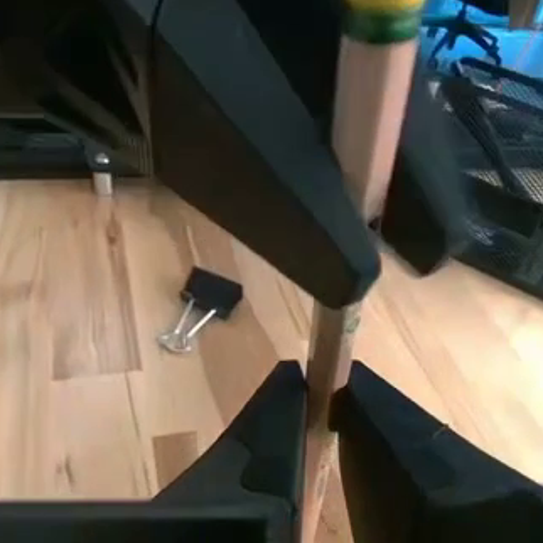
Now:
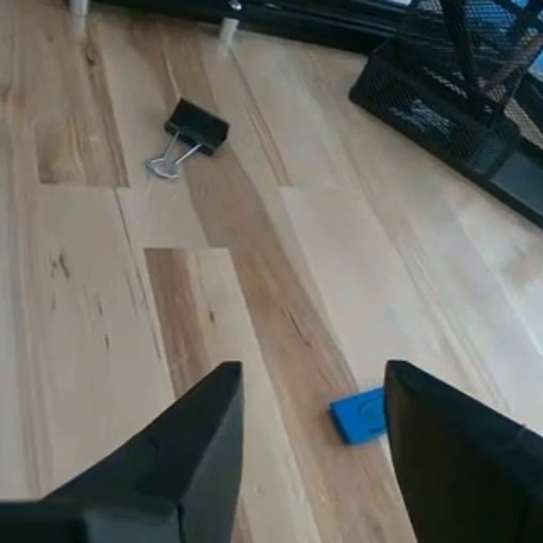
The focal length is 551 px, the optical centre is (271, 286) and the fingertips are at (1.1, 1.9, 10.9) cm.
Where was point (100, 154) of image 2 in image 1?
[114, 337]
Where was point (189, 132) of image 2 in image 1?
[203, 298]
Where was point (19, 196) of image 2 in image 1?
[31, 399]
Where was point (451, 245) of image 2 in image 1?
[505, 378]
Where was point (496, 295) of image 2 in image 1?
out of view
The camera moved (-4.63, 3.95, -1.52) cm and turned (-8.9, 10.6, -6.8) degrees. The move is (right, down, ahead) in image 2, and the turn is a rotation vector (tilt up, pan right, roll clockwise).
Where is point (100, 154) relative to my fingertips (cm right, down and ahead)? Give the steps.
In image 1: (114, 337)
Lens distortion: small
With the camera's turn undone = (114, 337) rotated by (8.9, -10.6, 6.8) degrees = (-4, 225)
Shift in x = -4 - 100 = -104 px
Pixels from centre = -4 - 271 = -275 px
Depth = (focal length · move right - pixels from centre · move ahead) / shift = (551 · (-4.63) - (-275) · (-1.52)) / (-104) = (-2551.13 - 418) / (-104) = -2969.13 / (-104) = 28.5 cm
Right of the camera = (x - centre x) · depth / focal length = (100 - 271) · 28.5 / 551 = -8.8 cm
Down from the camera = (y - centre y) · depth / focal length = (154 - 286) · 28.5 / 551 = -6.8 cm
Offset = (right, down, depth) - fingertips = (-8.8, -6.8, 28.5) - (1.1, 1.9, 10.9) = (-9.9, -8.7, 17.6) cm
Between the fingers? no
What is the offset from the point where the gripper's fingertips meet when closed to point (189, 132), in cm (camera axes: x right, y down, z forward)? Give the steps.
In image 1: (203, 298)
Lens distortion: small
With the camera's turn undone = (203, 298) rotated by (8.9, -10.6, 6.8) degrees = (99, 196)
Shift in x = 99 - 189 = -90 px
Pixels from centre = 99 - 271 = -172 px
Depth = (focal length · move right - pixels from centre · move ahead) / shift = (551 · (-4.63) - (-172) · (-1.52)) / (-90) = (-2551.13 - 261.44) / (-90) = -2812.57 / (-90) = 31.3 cm
Right of the camera = (x - centre x) · depth / focal length = (189 - 271) · 31.3 / 551 = -4.7 cm
Down from the camera = (y - centre y) · depth / focal length = (132 - 286) · 31.3 / 551 = -8.7 cm
Offset = (right, down, depth) - fingertips = (-4.7, -8.7, 31.3) - (1.1, 1.9, 10.9) = (-5.8, -10.6, 20.4) cm
Between the fingers? no
